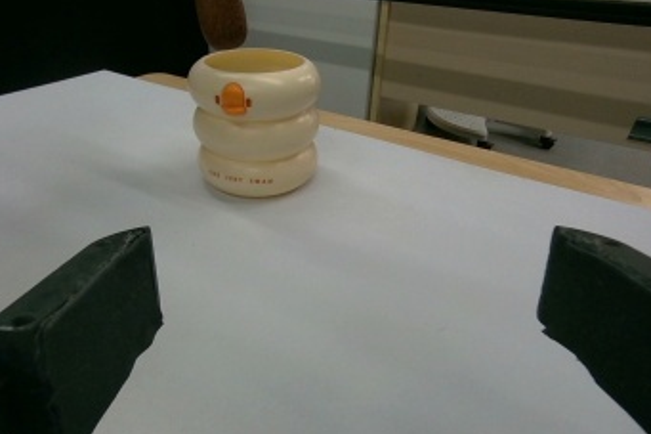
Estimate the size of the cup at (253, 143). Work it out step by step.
True size ≈ 12.2 cm
Edges: (253, 48), (253, 195)
Apparent size = 195 − 48 = 147 px
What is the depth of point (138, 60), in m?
1.16
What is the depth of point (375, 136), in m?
0.50
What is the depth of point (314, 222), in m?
0.32
